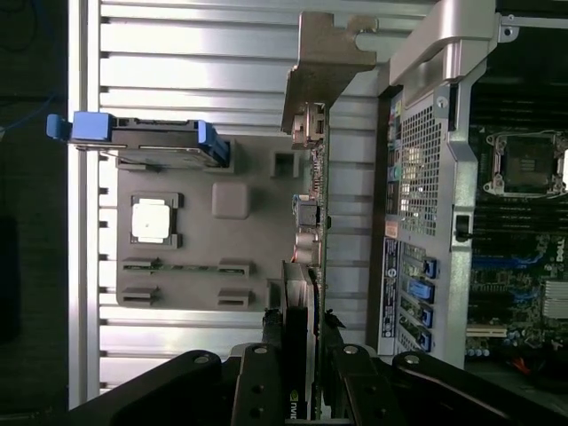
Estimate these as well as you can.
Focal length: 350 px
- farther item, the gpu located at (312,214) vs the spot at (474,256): the spot at (474,256)
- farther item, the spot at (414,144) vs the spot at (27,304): the spot at (27,304)
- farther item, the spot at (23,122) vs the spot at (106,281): the spot at (23,122)
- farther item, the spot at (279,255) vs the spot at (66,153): the spot at (66,153)
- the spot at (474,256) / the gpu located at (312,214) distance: 34.1 cm
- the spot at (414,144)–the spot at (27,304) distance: 145.2 cm
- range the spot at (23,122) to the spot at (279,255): 127.9 cm
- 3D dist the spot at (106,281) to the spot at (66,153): 102.8 cm
